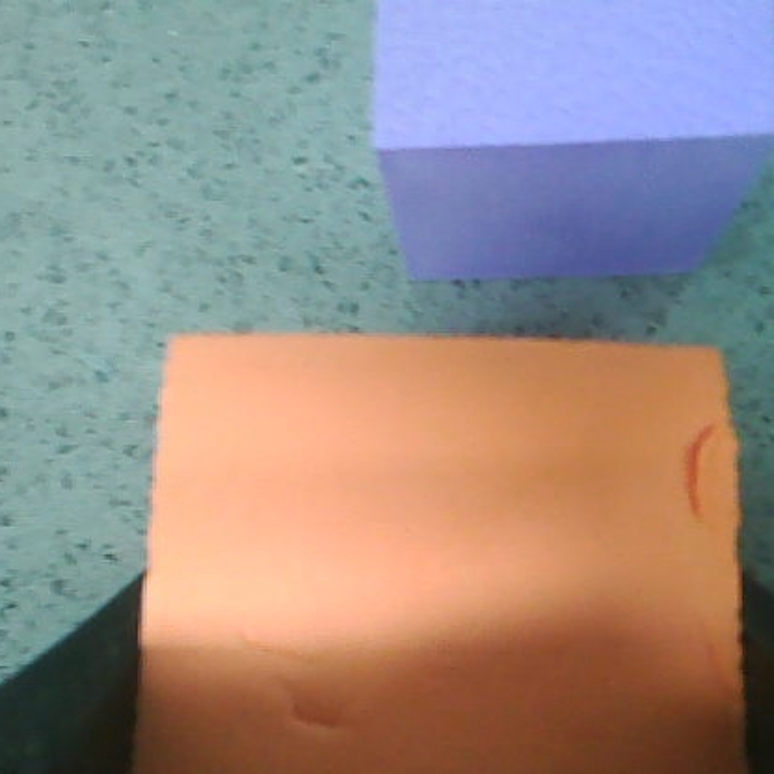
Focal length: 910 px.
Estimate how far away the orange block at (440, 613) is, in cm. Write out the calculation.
True span ≈ 6.1 cm
Edges: (144, 613), (739, 613)
Span in the image = 739 - 144 = 595 px
Depth = focal length × true span / span in the image = 910 × 6.1 / 595 = 9.3 cm
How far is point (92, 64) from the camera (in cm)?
21.5
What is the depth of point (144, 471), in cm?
19.4
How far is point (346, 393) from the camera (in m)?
0.097
